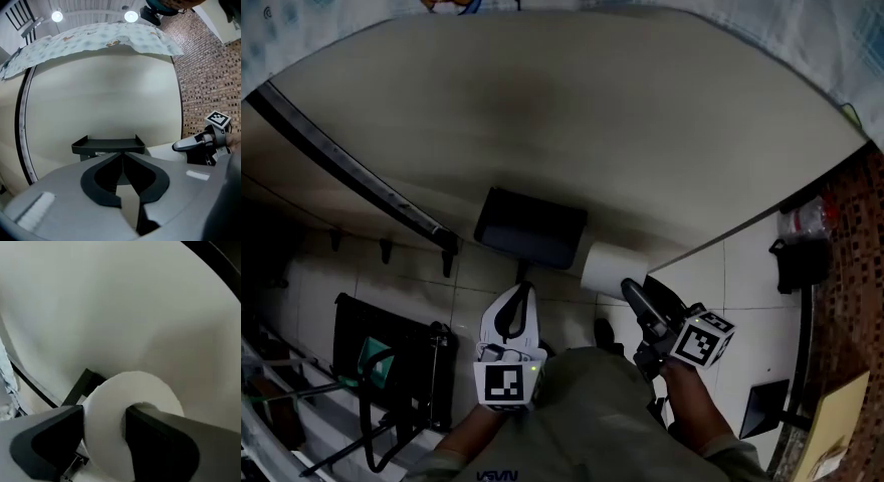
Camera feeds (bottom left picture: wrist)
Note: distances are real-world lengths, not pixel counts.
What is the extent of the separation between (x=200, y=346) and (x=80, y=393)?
18.1 centimetres

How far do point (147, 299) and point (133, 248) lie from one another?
0.147 feet

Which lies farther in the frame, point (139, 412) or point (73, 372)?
point (73, 372)

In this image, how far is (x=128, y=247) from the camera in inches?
2.90

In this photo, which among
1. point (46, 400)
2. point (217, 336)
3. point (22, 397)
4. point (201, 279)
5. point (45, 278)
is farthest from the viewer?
point (22, 397)

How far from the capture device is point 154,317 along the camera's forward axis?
110mm

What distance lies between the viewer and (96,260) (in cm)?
8.8

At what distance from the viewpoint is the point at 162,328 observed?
0.379 feet

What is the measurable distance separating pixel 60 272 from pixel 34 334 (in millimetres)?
193

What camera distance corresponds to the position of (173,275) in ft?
0.258

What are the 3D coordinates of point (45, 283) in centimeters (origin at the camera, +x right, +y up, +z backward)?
(-9.9, 10.4, -12.6)

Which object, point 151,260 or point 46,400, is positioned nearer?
point 151,260

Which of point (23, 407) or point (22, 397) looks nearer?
point (22, 397)

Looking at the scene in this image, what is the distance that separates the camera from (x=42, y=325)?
0.198 metres

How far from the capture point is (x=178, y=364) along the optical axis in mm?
138

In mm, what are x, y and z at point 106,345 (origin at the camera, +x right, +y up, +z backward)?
(-19, 22, -164)

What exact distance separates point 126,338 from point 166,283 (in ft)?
0.244

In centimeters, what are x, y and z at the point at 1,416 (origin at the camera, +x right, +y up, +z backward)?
(-263.3, -136.6, -197.8)

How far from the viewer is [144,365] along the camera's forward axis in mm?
162

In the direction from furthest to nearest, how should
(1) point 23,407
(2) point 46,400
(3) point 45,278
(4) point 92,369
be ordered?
(1) point 23,407
(2) point 46,400
(4) point 92,369
(3) point 45,278

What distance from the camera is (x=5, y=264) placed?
121mm

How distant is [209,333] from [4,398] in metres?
3.535

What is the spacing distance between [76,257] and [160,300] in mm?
93
